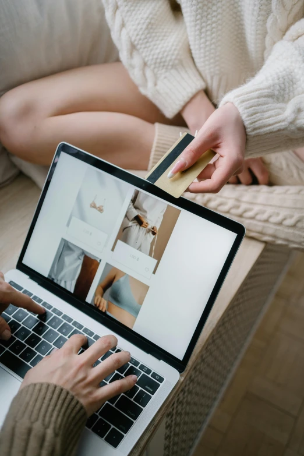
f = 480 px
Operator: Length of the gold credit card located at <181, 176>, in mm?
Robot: 92 mm
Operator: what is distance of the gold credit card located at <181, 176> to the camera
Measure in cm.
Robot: 67.6 cm
